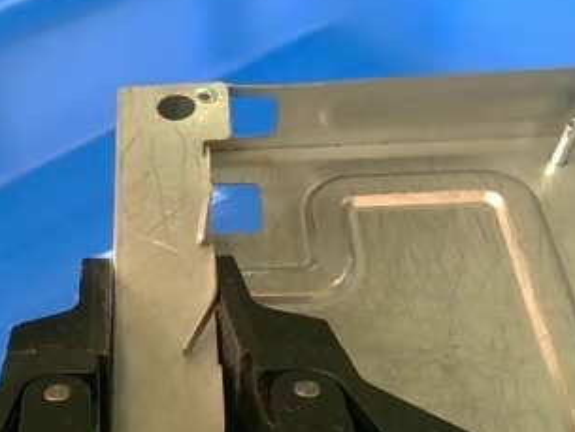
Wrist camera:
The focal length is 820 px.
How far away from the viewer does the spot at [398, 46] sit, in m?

Around 0.396 metres.

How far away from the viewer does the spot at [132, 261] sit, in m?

Around 0.159 metres.

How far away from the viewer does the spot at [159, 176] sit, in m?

Around 0.173 metres.

